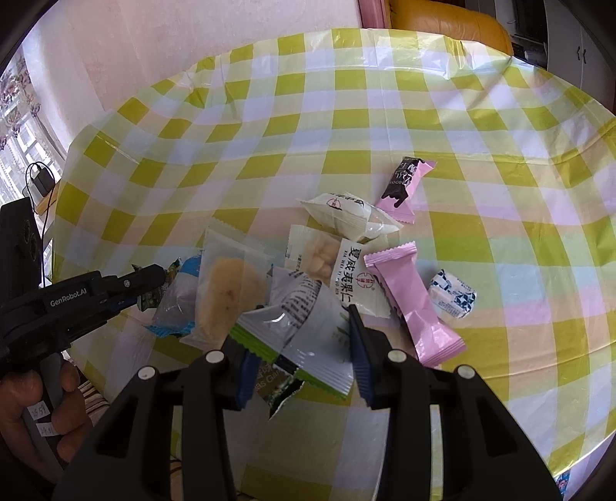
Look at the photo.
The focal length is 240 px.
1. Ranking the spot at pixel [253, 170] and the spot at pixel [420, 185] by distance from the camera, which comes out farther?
The spot at pixel [253, 170].
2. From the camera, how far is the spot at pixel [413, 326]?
Roughly 0.124 m.
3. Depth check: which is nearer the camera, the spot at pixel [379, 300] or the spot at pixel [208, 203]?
The spot at pixel [379, 300].
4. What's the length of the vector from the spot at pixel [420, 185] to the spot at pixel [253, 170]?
Roughly 0.206 m.
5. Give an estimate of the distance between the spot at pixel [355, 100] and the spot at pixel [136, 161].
Roughly 0.401 m.
